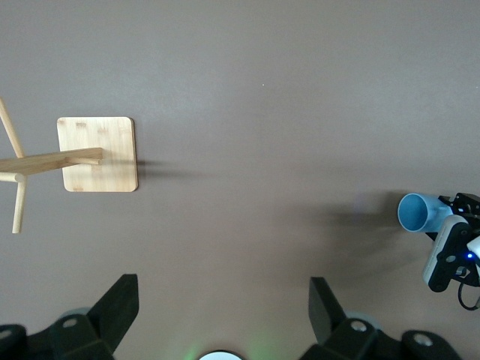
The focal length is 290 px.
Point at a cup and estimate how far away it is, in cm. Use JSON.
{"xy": [422, 213], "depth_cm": 58.6}
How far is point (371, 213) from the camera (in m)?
0.640
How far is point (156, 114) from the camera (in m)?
0.608
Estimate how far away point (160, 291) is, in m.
0.684
